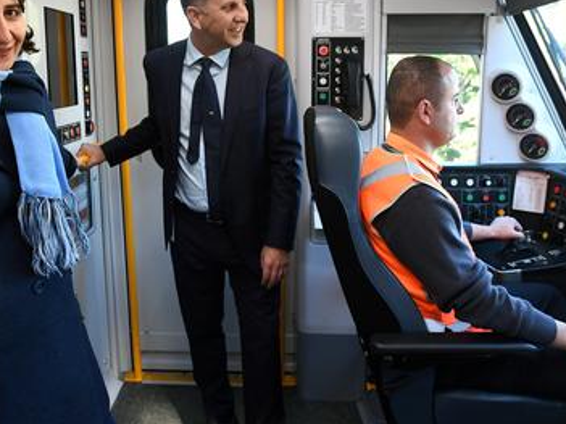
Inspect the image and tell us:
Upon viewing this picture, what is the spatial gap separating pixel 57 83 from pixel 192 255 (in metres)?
0.86

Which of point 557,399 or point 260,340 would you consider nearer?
point 557,399

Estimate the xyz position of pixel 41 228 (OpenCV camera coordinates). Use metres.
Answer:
(-0.51, 0.03, 1.11)

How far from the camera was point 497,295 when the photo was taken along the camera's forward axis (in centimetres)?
150

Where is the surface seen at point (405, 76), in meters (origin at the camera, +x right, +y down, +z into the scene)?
(0.36, -0.41, 1.66)

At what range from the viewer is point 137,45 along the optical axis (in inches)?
102

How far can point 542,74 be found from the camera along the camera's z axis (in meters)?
2.60

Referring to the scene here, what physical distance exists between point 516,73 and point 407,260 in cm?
148

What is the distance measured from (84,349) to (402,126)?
1.10 m

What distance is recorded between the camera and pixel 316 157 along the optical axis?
1.56 metres

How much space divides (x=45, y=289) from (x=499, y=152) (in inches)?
85.1

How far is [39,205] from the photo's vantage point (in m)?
1.11

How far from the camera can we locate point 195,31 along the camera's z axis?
75.4 inches

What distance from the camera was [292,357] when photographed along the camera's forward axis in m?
2.95

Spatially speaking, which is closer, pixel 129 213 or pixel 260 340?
pixel 260 340

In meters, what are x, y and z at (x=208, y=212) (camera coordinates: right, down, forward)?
(-0.27, 0.00, 1.97)

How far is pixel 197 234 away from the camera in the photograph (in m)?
2.04

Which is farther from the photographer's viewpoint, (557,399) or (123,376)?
(123,376)

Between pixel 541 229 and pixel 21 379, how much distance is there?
2153 mm

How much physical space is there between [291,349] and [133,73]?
64.0 inches

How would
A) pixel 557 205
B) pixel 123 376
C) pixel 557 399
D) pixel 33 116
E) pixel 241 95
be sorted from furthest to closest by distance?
pixel 123 376 → pixel 557 205 → pixel 241 95 → pixel 557 399 → pixel 33 116

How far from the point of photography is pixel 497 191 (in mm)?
2587

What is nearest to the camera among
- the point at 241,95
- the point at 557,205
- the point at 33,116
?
the point at 33,116
